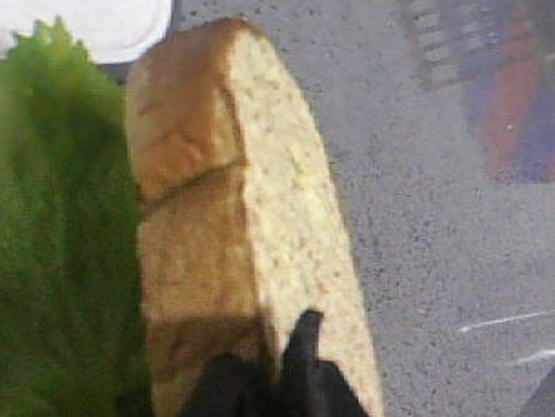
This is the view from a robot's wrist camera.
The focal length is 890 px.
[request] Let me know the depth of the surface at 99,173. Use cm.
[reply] 18.8 centimetres, roughly.
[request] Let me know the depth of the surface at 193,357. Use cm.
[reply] 12.4 centimetres, roughly.
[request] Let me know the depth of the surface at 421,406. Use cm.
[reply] 38.1 centimetres, roughly.
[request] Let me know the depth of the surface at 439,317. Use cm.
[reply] 41.9 centimetres, roughly.
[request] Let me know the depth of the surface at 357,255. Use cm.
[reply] 36.7 centimetres, roughly.
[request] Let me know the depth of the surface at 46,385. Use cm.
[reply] 17.0 centimetres, roughly.
